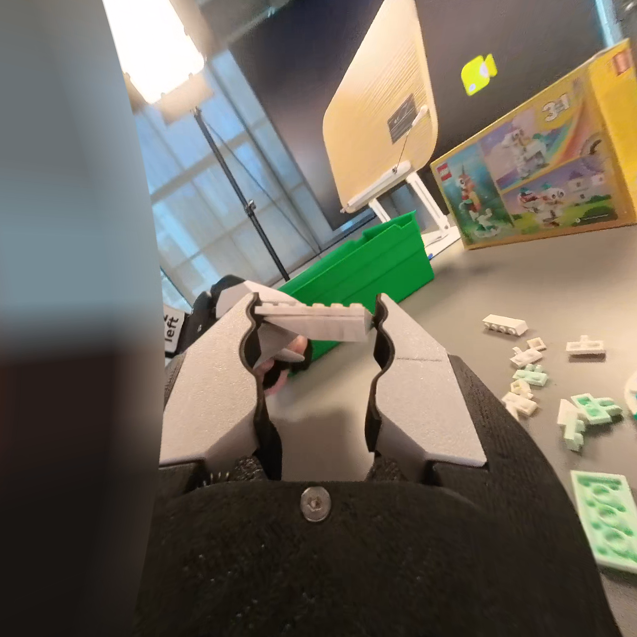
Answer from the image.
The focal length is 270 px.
Which is nearer to us in this shot, pixel (587, 275) or pixel (483, 93)?
(A) pixel (587, 275)
(B) pixel (483, 93)
A
How much more distant from the viewpoint is pixel (465, 230) than pixel (609, 420)?
(A) 14.2 cm
(B) 27.8 cm
B
I want to know how far pixel (482, 208) is from the camera.
(A) 19.5 cm
(B) 5.8 cm
(C) 10.7 cm
(D) 35.7 cm
D
What depth would a depth sensor at the camera report for pixel (218, 422)?
(A) 6.9 cm
(B) 18.2 cm
(C) 11.2 cm
(D) 4.3 cm
A
Quick one: depth of pixel (189, 422)?
(A) 12.0 cm
(B) 6.9 cm
(C) 20.6 cm
(D) 35.5 cm
B
How far would I have to move to get from pixel (483, 93) to pixel (482, 208) in a straight line?
(A) 160.0 cm
(B) 91.6 cm
(C) 488.4 cm
(D) 279.5 cm
A
